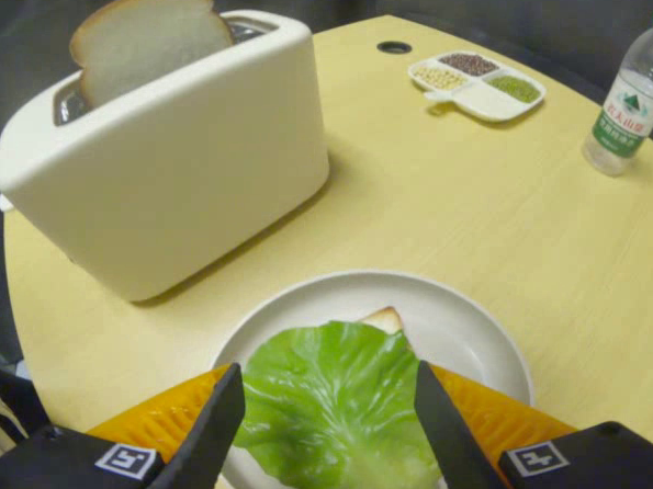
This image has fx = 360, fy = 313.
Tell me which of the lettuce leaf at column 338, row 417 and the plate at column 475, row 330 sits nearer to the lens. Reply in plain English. The lettuce leaf is the nearer one.
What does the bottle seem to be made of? Clear plastic
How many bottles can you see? One bottle
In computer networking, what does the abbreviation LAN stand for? Local area network
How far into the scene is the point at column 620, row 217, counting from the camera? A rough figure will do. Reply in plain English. The camera is 28 centimeters from the point at column 620, row 217.
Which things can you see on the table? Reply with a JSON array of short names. ["toaster", "bread slice", "plate", "lettuce leaf", "divided dish", "bottle"]
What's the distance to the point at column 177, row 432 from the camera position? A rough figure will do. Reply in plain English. Around 9 centimeters.
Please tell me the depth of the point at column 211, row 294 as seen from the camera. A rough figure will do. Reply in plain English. I'd estimate 27 centimeters.
